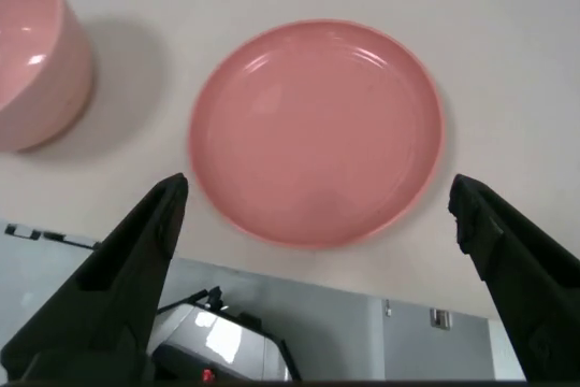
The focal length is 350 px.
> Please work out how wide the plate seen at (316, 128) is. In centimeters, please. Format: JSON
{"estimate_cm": 17.0}
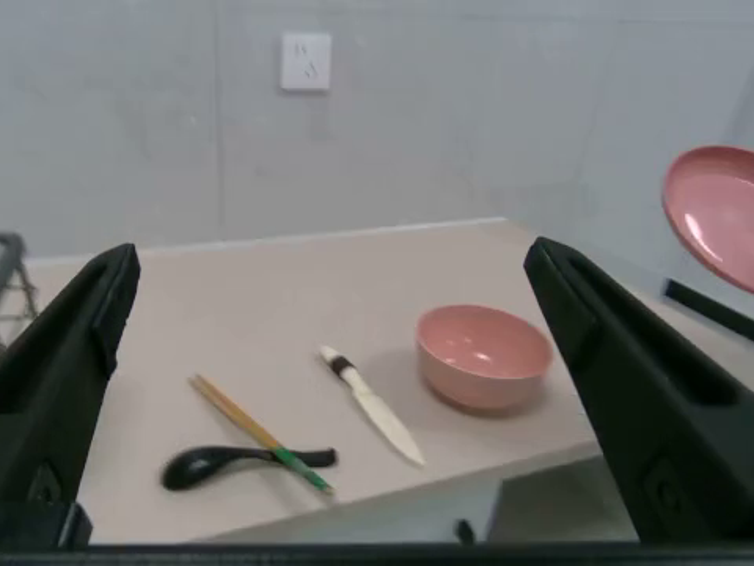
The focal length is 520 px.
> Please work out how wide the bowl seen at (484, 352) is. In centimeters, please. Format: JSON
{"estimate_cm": 14.4}
